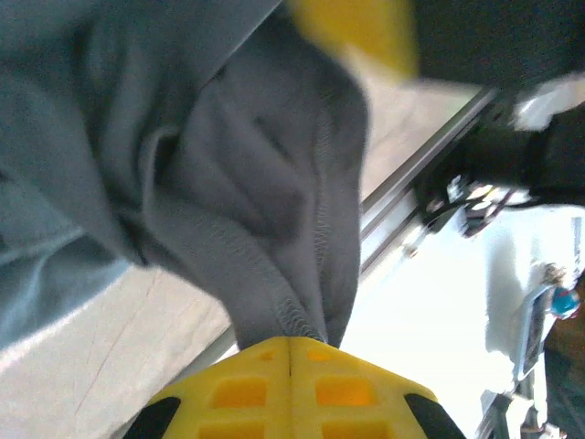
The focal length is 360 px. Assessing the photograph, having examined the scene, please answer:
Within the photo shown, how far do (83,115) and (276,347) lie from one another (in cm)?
12.4

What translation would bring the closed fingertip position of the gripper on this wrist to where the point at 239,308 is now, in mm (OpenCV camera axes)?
(-15, -9, 15)

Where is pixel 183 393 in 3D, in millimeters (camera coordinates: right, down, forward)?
(-19, 31, 64)

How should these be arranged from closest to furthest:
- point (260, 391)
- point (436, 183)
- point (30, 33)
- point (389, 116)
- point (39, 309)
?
point (260, 391) → point (30, 33) → point (39, 309) → point (389, 116) → point (436, 183)

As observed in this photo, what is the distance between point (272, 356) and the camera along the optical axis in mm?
79

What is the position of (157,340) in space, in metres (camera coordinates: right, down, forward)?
(-0.077, 0.071, 0.212)

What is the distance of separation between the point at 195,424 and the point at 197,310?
0.573ft

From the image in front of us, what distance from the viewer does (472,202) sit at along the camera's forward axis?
1.324 ft

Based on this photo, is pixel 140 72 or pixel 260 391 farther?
pixel 140 72

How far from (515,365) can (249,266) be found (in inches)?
26.14

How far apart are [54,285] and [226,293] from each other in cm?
9.7

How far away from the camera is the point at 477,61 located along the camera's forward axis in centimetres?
8.1

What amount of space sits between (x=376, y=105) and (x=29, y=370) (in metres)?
0.28

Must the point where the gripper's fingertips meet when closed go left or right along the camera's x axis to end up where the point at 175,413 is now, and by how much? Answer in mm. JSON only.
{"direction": "left", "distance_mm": 19}

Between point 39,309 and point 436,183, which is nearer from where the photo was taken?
point 39,309

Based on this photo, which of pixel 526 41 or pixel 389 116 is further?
pixel 389 116

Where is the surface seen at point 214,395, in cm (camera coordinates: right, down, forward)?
(-1.4, 3.3, 6.7)

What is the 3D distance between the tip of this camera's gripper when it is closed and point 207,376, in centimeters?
2.9

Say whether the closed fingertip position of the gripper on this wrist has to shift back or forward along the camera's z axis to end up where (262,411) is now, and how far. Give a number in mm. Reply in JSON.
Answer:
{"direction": "back", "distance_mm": 34}

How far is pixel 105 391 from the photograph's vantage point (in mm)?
199

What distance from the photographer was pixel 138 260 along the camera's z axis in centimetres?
15.2

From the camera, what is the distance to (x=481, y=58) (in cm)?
8.0

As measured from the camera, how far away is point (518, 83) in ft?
0.27

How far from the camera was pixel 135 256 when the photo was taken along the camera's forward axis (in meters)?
0.15

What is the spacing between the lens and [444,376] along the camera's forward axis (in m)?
0.47

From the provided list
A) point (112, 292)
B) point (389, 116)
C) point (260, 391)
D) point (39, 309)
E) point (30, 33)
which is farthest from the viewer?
point (389, 116)

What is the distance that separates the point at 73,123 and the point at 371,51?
116 mm
